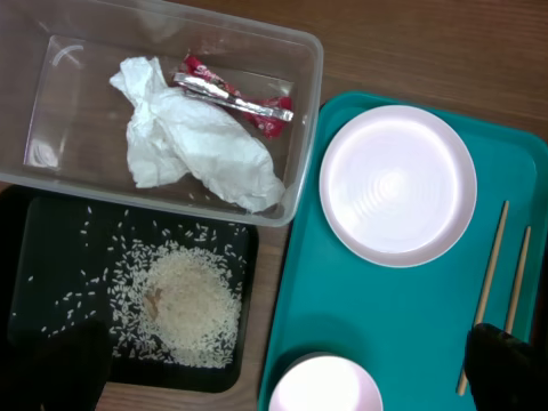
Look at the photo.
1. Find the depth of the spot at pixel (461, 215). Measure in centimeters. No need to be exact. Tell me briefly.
Along the camera's viewing axis, the spot at pixel (461, 215) is 43 cm out.
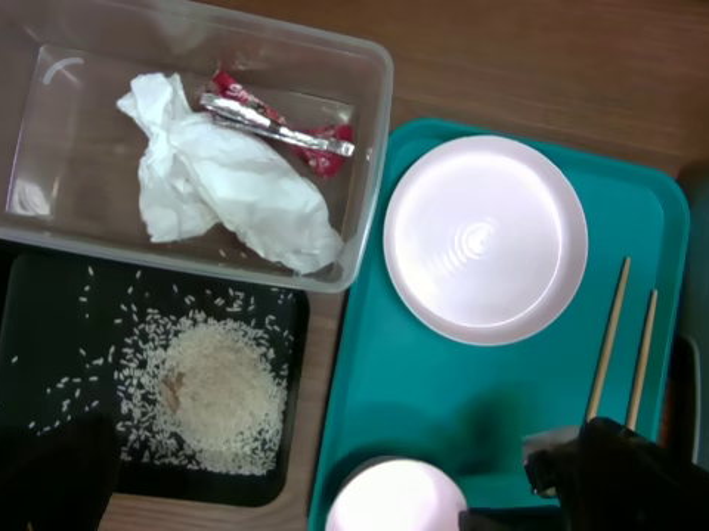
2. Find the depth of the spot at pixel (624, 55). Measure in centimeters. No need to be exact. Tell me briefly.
Along the camera's viewing axis, the spot at pixel (624, 55) is 47 cm out.
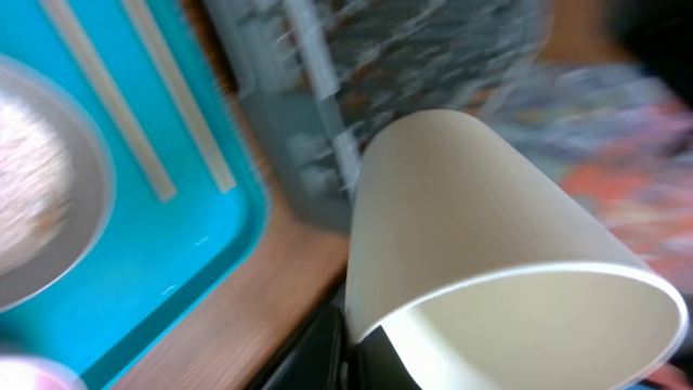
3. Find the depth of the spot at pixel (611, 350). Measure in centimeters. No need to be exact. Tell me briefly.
Along the camera's viewing axis, the spot at pixel (611, 350) is 9 cm out.
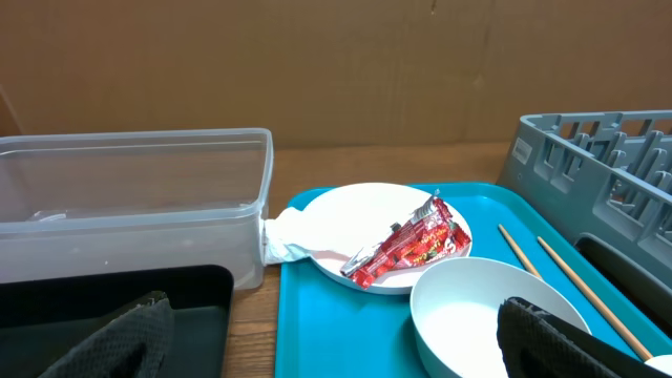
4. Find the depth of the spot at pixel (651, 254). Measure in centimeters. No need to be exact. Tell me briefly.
Along the camera's viewing axis, the spot at pixel (651, 254) is 29 cm out.
